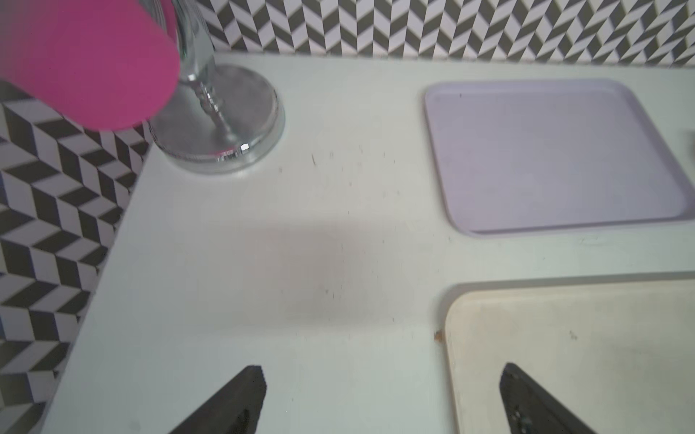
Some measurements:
Find the depth of point <518, 184>.
A: 8.7 centimetres
B: 16.4 centimetres
C: 4.6 centimetres
D: 30.9 centimetres
Answer:
D
How far back from the lens is point <150, 337>?
A: 13.0 centimetres
B: 23.6 centimetres
Answer:
B
Estimate how far from the lens the purple tray at <557, 157> is.
A: 33.1 centimetres
B: 18.2 centimetres
Answer:
A
I want to know how far point <419, 300> is from the camera.
A: 42.9 centimetres
B: 24.7 centimetres
Answer:
B
What's the distance from my viewpoint to point <630, 303>?
A: 51.9 centimetres
B: 107.5 centimetres
C: 25.1 centimetres
D: 222.8 centimetres
Answer:
C
